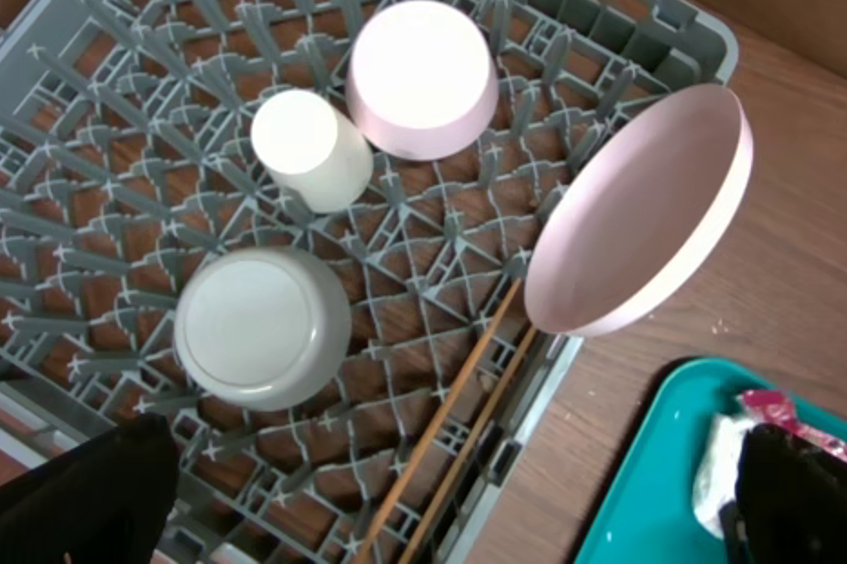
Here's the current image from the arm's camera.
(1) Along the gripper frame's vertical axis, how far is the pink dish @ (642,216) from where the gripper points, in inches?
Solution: down 3.4 inches
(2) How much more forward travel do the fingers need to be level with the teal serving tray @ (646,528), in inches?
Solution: 9.3 inches
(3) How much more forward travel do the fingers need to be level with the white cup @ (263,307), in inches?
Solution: 9.8 inches
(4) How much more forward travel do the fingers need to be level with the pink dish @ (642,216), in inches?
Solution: 11.2 inches
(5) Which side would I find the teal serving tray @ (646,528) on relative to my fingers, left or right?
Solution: right
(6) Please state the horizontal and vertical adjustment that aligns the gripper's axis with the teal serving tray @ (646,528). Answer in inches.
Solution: right 5.6 inches and down 12.8 inches
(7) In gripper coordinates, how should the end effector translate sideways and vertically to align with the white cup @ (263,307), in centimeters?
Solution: left 12.6 centimeters and down 13.4 centimeters
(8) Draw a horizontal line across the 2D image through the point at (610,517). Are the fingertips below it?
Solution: no
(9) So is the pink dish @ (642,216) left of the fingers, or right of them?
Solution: right
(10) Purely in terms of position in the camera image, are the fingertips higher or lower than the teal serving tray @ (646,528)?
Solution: higher
